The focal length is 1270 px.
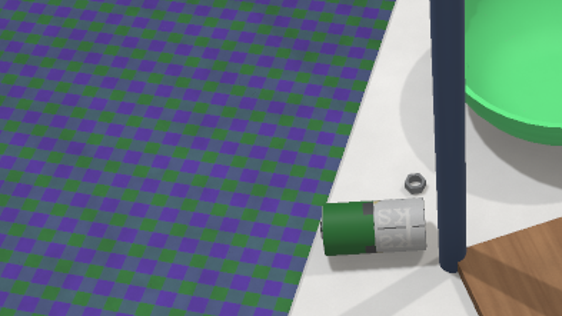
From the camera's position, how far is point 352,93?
177.4 centimetres

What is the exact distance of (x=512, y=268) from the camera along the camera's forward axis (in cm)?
60.2

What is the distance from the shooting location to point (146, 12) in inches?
75.92

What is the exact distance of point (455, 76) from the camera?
0.509m

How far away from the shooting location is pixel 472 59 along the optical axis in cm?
68.3

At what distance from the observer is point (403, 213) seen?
0.609 meters

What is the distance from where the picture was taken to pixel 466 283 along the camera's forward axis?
0.601 metres
